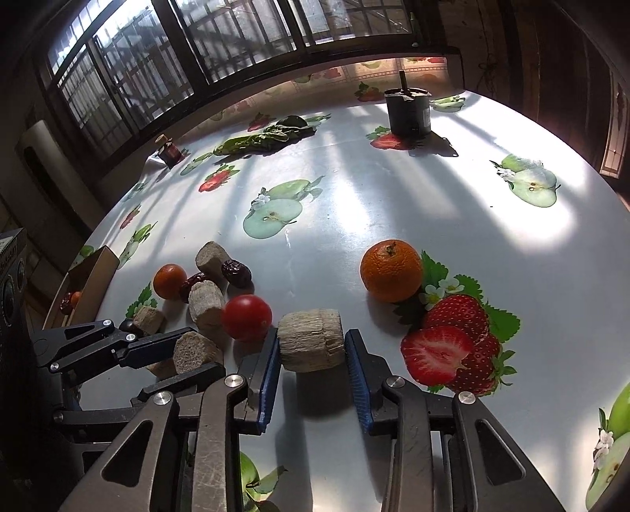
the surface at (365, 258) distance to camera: 12.8 cm
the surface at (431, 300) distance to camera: 12.3 cm
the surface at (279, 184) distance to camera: 25.0 cm
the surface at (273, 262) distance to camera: 17.9 cm
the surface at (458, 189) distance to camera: 17.1 cm
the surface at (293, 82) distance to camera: 42.4 cm
